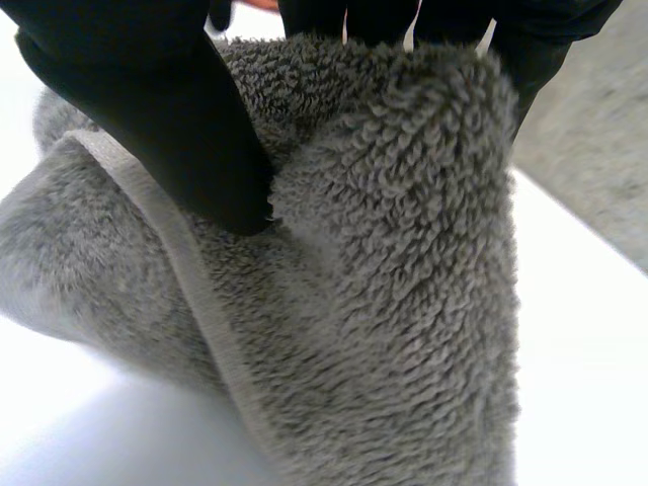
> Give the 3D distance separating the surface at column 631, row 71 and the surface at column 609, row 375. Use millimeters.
I get 452 millimeters.
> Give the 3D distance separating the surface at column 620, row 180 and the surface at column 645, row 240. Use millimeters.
I get 90 millimeters.
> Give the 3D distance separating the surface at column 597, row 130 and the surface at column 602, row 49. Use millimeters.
I get 109 millimeters.
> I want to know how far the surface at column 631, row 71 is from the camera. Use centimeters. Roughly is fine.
The camera is 53 centimeters from the surface at column 631, row 71.
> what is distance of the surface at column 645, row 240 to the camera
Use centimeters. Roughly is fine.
55 centimeters.
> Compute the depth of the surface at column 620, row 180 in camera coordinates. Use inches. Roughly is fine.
I'd estimate 22 inches.
